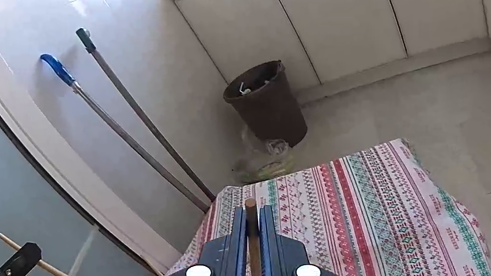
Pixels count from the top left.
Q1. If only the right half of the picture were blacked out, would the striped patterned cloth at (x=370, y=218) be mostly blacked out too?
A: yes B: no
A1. A

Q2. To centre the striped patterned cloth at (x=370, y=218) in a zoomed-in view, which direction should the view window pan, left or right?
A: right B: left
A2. A

